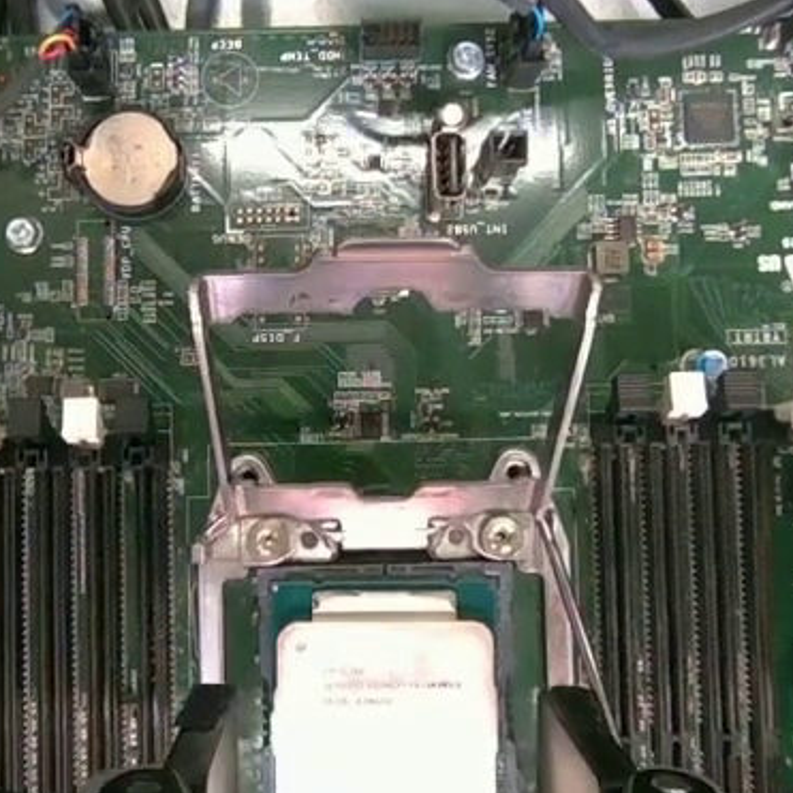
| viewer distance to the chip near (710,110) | 18.0 cm. |
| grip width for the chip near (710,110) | 1.1 cm. |
